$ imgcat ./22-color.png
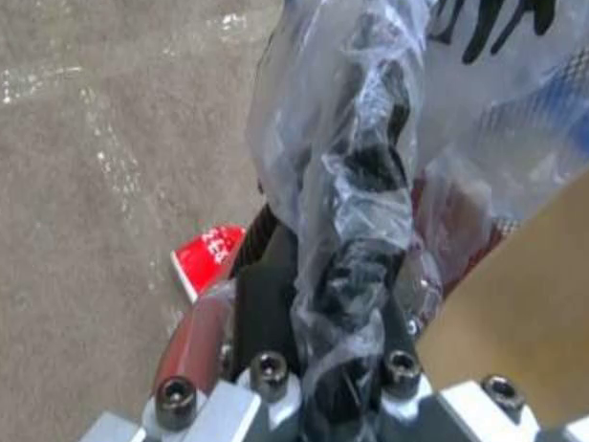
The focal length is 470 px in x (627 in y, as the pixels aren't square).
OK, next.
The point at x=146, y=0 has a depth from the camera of 26 inches.
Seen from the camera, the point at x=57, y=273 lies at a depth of 18 inches.
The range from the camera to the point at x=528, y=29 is 5 inches.
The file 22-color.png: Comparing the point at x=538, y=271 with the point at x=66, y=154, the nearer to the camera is the point at x=538, y=271.
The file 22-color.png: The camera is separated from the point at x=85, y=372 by 18 inches.
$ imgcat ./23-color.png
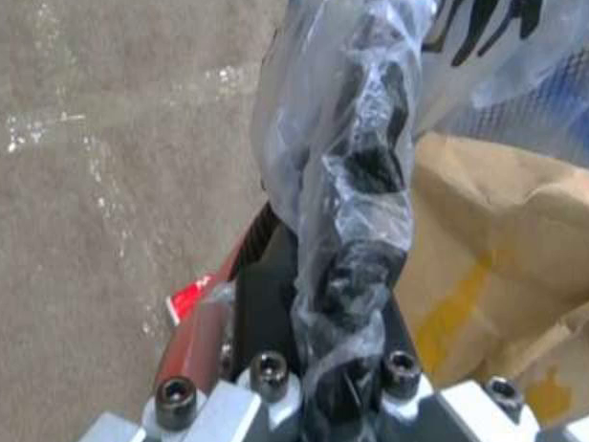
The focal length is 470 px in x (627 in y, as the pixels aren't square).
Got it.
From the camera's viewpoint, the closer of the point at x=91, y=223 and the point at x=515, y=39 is the point at x=515, y=39.
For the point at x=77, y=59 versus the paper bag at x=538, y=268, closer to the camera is the paper bag at x=538, y=268.
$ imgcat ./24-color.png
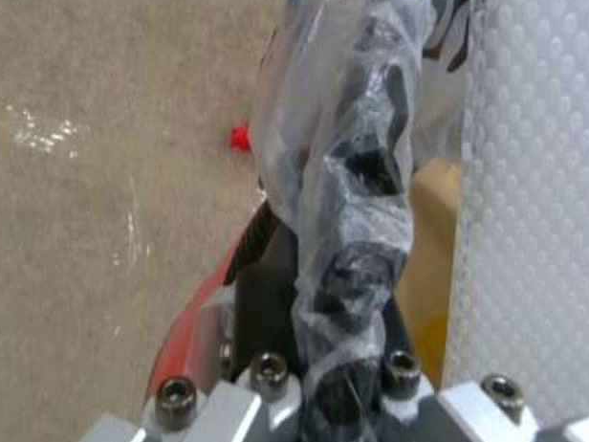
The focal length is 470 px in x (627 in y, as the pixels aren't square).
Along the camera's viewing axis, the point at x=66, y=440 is 17 inches out.
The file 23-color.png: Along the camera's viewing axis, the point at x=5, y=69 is 22 inches out.
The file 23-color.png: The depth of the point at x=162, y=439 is 3 inches.
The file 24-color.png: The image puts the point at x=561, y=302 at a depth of 5 inches.
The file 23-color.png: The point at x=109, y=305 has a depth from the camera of 20 inches.
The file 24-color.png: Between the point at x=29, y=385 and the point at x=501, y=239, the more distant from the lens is the point at x=29, y=385.
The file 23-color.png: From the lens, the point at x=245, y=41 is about 31 inches away.
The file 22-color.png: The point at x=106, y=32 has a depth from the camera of 24 inches.
